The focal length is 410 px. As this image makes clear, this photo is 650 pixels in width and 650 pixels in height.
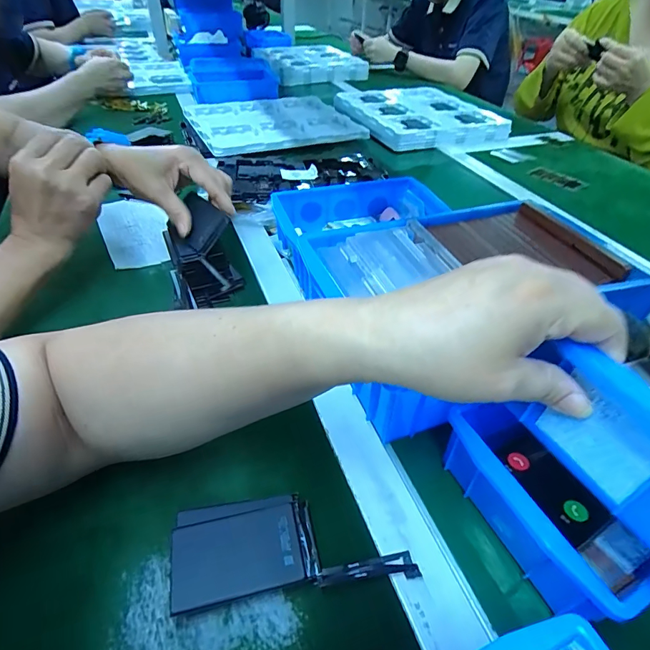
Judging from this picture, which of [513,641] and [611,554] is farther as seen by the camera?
[611,554]

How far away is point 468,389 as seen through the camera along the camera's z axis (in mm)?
182

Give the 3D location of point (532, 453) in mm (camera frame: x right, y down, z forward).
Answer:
(154, 95, 304)

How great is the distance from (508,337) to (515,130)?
0.925 m

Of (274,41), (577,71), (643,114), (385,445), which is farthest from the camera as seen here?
(274,41)

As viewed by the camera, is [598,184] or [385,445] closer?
[385,445]

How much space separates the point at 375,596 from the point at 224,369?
0.167 meters

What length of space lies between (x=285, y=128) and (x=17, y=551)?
0.834 m

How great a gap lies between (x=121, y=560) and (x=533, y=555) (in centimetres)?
25.5

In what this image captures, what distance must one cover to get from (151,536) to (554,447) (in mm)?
251

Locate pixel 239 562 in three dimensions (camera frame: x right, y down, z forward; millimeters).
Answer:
(-51, 142, 245)

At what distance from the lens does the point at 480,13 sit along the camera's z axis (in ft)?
4.337

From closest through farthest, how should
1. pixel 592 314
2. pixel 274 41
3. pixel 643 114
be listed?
pixel 592 314, pixel 643 114, pixel 274 41

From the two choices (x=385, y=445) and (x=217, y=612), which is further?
(x=385, y=445)

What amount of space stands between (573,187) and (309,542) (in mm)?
754

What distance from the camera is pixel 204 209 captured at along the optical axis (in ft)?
1.432

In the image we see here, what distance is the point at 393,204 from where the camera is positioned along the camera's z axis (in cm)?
56.6

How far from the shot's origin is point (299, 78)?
1.267m

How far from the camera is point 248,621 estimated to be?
9.27 inches

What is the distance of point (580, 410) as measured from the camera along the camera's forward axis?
19.8 cm

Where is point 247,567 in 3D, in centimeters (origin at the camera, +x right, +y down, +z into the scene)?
(-4.6, 14.4, 24.4)

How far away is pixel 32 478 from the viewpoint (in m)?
0.232

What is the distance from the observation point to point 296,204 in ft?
1.721
